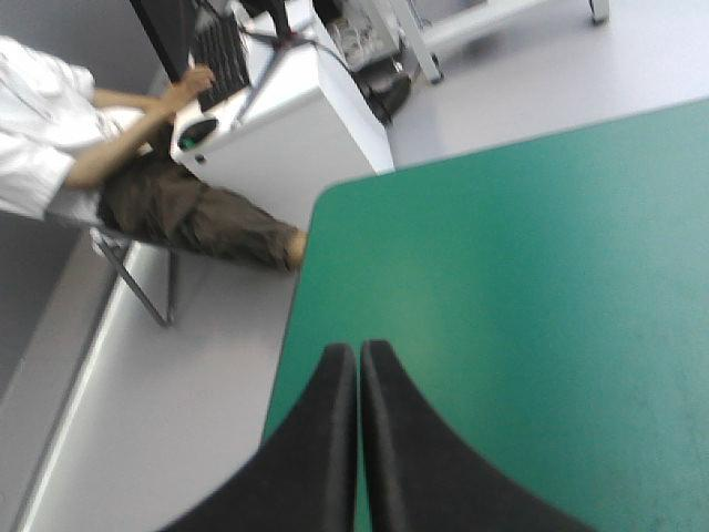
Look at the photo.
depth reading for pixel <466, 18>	169 centimetres
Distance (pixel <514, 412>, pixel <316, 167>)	107 centimetres
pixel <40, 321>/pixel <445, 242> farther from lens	pixel <40, 321>
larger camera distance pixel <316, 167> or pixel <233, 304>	pixel <233, 304>
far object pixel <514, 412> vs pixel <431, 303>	pixel <431, 303>
